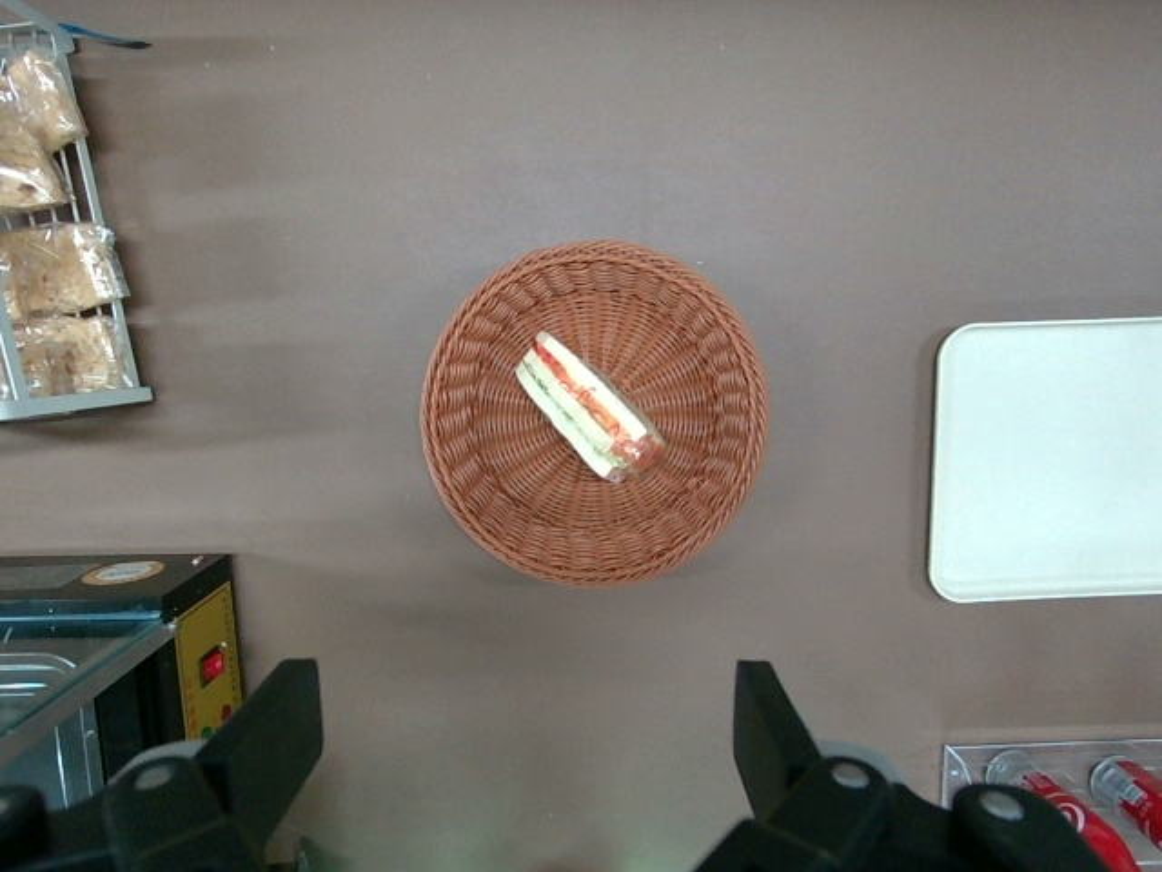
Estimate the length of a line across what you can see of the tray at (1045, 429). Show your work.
True size ≈ 25.8 cm
Endpoints: (1045, 322), (1045, 596)
Size in the image = 596 − 322 = 274 px
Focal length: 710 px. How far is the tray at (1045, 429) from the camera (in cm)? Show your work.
Depth = focal length × true size / size in the image = 710 × 25.8 / 274 = 66.9 cm
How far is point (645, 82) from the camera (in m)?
0.59
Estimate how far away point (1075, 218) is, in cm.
61.9
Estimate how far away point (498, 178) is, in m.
0.60
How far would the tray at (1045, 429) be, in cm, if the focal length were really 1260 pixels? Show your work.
Depth = focal length × true size / size in the image = 1260 × 25.8 / 274 = 118.6 cm
